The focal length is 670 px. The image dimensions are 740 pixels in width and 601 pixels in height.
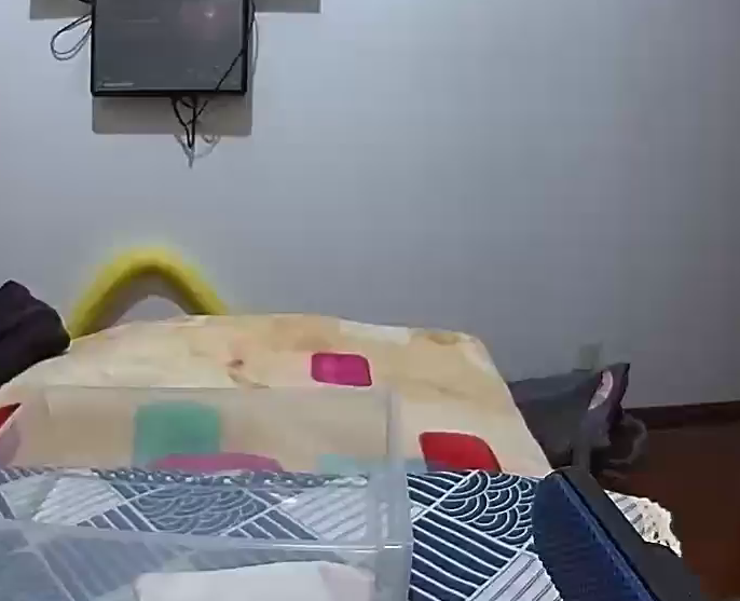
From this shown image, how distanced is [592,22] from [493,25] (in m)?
0.309

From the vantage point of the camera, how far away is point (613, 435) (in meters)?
1.813

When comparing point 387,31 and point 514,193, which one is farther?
point 514,193

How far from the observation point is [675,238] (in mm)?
1915

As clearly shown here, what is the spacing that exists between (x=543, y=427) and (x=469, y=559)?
1442mm

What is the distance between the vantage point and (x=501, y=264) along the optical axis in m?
1.847

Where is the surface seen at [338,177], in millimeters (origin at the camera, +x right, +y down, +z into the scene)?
(-79, -317, 1710)

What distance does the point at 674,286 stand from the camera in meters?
1.958

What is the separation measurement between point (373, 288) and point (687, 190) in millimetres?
1027

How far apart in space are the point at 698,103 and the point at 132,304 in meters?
1.766

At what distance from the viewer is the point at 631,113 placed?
1.787 metres

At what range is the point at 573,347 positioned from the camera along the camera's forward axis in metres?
1.959

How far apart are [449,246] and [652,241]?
65.6 cm

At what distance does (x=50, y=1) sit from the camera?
146.3cm

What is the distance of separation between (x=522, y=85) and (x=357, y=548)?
1637 mm

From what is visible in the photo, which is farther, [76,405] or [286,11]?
[286,11]

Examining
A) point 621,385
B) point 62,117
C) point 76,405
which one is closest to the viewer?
point 76,405

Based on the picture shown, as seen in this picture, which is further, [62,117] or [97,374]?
[62,117]

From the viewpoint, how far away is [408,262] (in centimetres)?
180.2

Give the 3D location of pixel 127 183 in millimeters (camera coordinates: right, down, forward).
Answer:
(-619, -303, 1627)

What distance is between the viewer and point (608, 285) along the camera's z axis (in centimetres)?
191.9

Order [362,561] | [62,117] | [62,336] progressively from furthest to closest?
[62,117] → [62,336] → [362,561]

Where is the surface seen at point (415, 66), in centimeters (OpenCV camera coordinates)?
(13.3, -60.2, 166.2)
